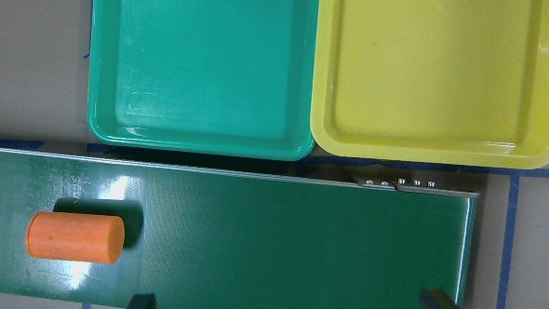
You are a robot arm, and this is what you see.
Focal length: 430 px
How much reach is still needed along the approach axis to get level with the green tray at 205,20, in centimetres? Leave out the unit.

34.2

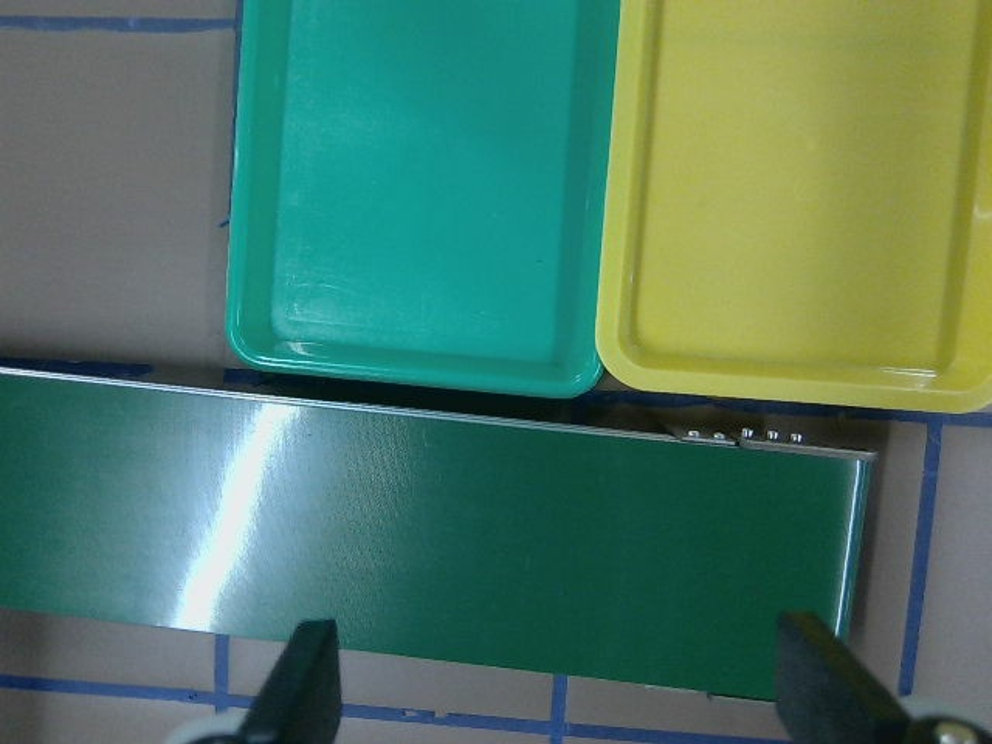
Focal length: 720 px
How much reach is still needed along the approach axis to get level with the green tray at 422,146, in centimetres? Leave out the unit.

34.4

